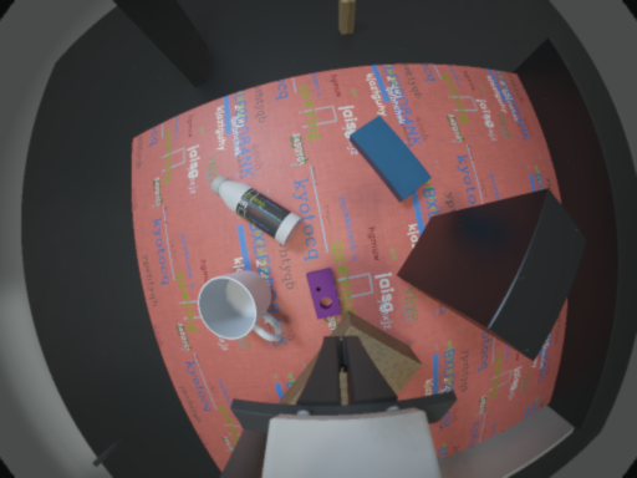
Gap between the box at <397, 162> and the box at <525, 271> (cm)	5
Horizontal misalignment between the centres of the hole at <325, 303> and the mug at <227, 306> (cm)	12
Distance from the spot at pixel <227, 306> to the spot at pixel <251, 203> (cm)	17
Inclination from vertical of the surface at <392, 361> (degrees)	90
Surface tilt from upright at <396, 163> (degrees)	90
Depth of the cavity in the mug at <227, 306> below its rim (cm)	8
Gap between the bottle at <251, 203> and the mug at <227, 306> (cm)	6
